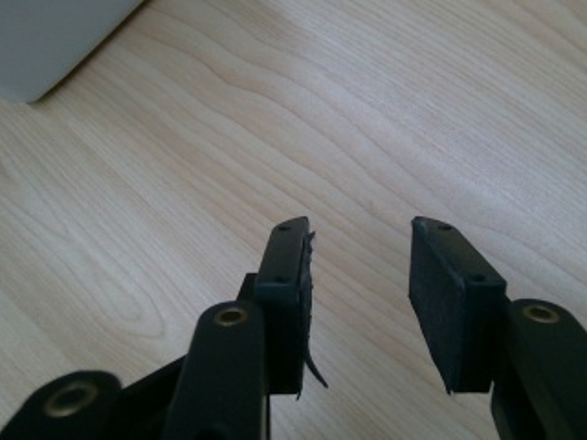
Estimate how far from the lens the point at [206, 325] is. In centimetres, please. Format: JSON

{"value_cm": 6.8}

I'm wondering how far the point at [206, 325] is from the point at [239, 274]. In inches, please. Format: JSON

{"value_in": 4.4}

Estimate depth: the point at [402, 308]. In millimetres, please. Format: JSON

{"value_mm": 164}

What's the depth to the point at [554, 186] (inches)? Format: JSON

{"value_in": 6.4}

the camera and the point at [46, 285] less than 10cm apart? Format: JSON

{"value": false}

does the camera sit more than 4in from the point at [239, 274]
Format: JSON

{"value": true}

